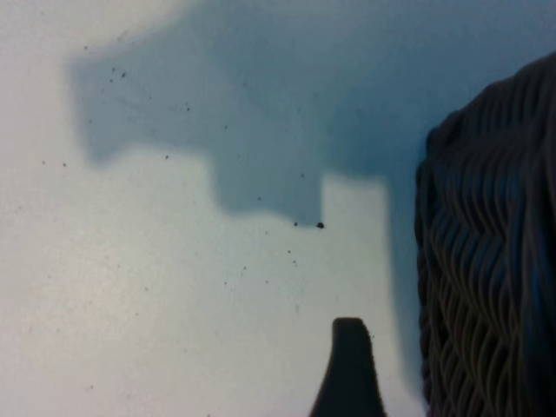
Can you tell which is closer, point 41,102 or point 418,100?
point 41,102

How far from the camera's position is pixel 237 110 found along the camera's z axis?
0.163 meters

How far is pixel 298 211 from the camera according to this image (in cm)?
17.9

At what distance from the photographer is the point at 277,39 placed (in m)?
0.159

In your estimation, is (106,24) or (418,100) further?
(418,100)

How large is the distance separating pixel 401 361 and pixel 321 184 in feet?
0.322

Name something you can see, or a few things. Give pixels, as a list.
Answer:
- basket wall (492,261)

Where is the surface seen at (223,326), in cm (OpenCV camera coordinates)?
(-2.4, 5.2, 18.2)

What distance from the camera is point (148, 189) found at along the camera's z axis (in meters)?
0.161

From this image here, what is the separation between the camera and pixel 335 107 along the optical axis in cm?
17.3

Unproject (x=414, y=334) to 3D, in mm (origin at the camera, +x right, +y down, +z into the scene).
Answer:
(61, 65, 211)

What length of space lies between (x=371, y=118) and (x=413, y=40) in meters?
0.034

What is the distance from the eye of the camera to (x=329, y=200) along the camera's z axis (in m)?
0.182

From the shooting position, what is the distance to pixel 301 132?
0.171 m

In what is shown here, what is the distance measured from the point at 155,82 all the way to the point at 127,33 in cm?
1.7

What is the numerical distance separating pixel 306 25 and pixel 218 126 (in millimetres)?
47

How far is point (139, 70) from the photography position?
0.150 meters
